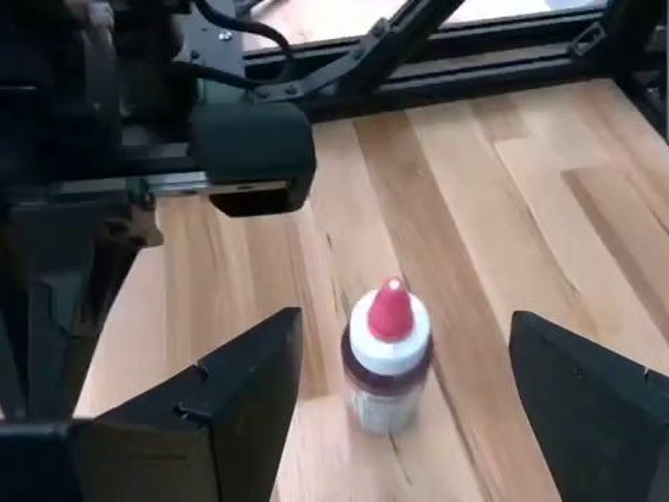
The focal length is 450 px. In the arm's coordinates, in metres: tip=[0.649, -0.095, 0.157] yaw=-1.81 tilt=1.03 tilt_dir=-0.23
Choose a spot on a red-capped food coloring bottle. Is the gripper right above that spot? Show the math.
Red-capped food coloring bottle: pixel (388, 335)
Where the gripper would land: (400, 473)
Gap right in the image ≈ -0.006 m
Gap up in the image ≈ 0.021 m
Image right, in the arm's axes = (cos(yaw), sin(yaw)) = (cos(-1.81), sin(-1.81)) = (-0.237, -0.972)
Image up, in the arm's axes = (-sin(yaw), cos(yaw)) = (0.972, -0.237)
Move = gap right · image right + gap up · image up = -0.006 · (-0.237, -0.972) + 0.021 · (0.972, -0.237) = (0.022, 0.001) m
New position = tip + move = (0.649, -0.095) + (0.022, 0.001) = (0.671, -0.094) m
Distance to move = √(0.022² + 0.001²) = 0.022 m
Lined up (within 0.02 m)? 0.022 ≥ 0.02, so no
